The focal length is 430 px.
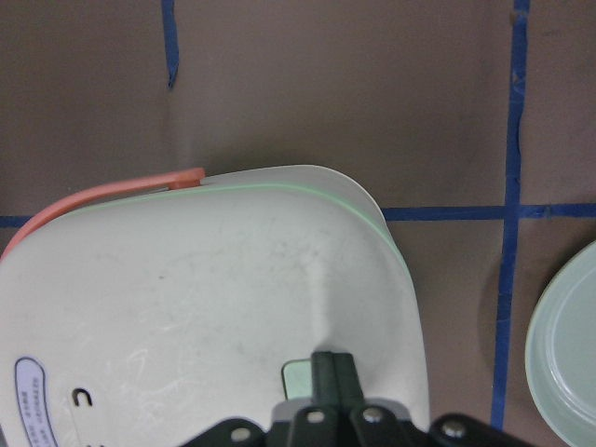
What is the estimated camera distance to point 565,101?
11.40 inches

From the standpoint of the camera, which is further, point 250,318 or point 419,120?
point 419,120

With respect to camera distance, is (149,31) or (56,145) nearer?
(149,31)

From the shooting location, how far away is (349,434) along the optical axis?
11.1 cm

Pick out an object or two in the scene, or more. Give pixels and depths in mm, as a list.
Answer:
- button (296,377): 155 mm

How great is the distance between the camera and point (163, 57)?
0.318m

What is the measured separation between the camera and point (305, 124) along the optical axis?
1.035 ft

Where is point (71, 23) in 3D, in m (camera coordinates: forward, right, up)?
(0.321, -0.174, 0.148)

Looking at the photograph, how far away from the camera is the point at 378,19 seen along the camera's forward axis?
294 millimetres

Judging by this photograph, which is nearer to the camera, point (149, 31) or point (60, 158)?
point (149, 31)

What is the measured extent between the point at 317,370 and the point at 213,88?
0.784 feet

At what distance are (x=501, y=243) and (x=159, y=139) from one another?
26.9cm

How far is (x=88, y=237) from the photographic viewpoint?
0.161 m

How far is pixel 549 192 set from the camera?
0.996ft

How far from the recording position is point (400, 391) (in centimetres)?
15.7

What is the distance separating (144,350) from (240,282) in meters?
0.046

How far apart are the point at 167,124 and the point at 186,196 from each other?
0.185m

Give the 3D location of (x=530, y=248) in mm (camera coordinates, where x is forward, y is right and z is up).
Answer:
(314, 166, -20)
